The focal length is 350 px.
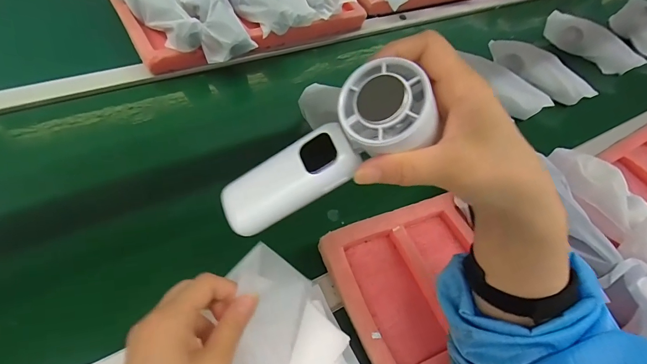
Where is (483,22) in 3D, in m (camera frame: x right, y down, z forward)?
(0.427, -0.427, 0.946)

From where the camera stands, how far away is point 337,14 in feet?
2.179

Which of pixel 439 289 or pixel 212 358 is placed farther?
pixel 439 289

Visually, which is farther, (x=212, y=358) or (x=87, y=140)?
(x=87, y=140)

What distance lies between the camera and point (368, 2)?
73.0 cm

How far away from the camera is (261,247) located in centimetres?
31.1

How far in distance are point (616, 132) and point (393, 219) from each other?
48.1cm

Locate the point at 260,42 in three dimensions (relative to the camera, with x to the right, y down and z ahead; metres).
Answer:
(-0.109, -0.243, 0.616)

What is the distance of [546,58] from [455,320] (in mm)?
576

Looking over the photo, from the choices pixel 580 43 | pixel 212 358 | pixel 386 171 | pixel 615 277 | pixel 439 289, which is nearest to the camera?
pixel 386 171

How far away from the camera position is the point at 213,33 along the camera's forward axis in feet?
1.837

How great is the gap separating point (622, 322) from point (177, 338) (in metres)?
0.448

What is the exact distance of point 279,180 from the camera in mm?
232

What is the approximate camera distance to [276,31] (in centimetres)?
60.9

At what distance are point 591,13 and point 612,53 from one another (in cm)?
48.1

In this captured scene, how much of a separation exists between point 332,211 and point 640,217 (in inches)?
15.01

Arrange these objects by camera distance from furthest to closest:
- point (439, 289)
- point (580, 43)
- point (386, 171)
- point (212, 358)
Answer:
1. point (580, 43)
2. point (439, 289)
3. point (212, 358)
4. point (386, 171)

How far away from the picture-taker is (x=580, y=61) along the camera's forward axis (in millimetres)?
767

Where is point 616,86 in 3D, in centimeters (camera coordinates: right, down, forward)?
(65.0, -21.3, 78.6)

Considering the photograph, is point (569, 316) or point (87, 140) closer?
point (569, 316)

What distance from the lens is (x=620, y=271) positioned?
37.8 centimetres

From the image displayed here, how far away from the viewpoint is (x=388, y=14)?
0.759 meters

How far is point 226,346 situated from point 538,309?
225mm
